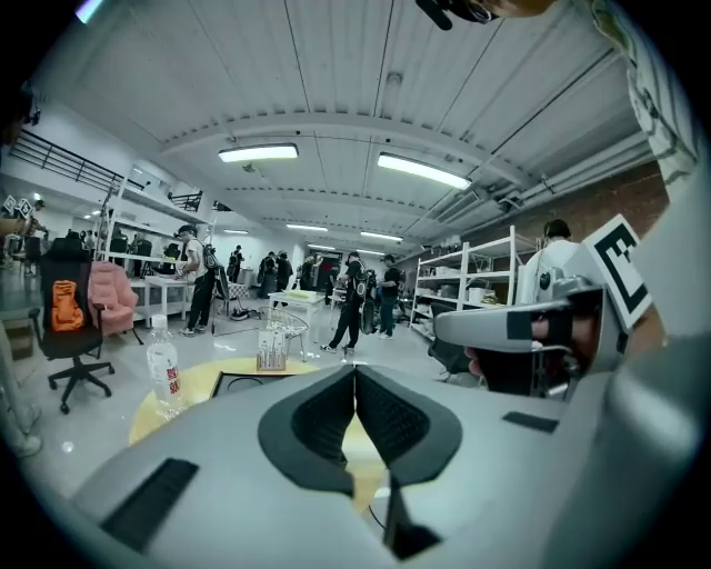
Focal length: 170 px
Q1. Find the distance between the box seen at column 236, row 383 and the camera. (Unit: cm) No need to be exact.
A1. 31

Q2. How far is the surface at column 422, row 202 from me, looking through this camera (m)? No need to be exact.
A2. 3.10

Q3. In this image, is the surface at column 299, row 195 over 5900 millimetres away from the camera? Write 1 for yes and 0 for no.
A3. 0

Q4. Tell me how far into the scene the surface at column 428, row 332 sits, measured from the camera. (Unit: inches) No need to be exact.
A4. 134

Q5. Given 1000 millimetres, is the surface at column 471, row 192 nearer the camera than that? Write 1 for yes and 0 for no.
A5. 0

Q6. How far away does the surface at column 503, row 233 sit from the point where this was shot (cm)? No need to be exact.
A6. 231

